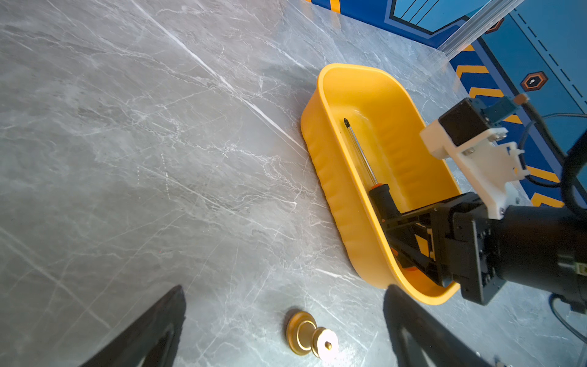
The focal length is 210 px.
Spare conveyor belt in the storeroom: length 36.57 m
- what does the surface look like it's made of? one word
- Marble
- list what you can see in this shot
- A yellow bin with a screwdriver in it, a black robot gripper with a white mount, a small brass-coloured round object, dark blurry fingertips at the bottom edge and a blue panel with orange stripes.
- Teleop check — nudging the hand 3 inches forward, would it still be short of the bin at 336,190? (yes/no)
- Yes.
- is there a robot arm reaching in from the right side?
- Yes, there is.
- Tell me the gap between the fingertips and the screwdriver at 360,152. Use inches.
- 9.5 inches.
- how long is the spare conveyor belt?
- 36.57 m
